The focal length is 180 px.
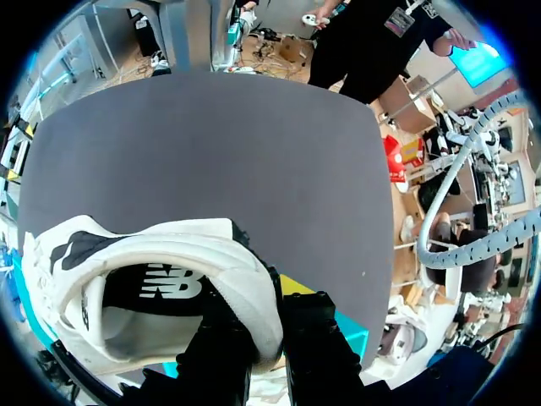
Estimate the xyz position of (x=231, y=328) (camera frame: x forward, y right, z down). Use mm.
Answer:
(67, -17, 55)

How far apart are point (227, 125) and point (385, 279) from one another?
2.003ft

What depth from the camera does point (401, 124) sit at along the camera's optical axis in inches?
61.73

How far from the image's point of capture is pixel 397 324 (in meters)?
0.763

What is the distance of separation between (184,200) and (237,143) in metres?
0.173

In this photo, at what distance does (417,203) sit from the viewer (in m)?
1.328

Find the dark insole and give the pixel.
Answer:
[161, 292]

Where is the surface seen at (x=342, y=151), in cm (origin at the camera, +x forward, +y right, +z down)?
(44.8, 20.4, -15.3)

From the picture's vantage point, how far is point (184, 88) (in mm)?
381

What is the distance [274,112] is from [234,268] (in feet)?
1.462

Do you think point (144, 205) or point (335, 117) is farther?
point (335, 117)

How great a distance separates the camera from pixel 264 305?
0.236 ft

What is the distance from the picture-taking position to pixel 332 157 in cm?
43.7

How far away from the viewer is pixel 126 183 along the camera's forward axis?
32.0cm

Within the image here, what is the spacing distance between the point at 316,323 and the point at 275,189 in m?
0.337

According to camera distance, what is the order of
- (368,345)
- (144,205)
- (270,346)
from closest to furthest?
(270,346), (144,205), (368,345)

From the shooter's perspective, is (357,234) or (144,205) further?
(357,234)

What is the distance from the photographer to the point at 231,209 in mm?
365

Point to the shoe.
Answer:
[170, 246]
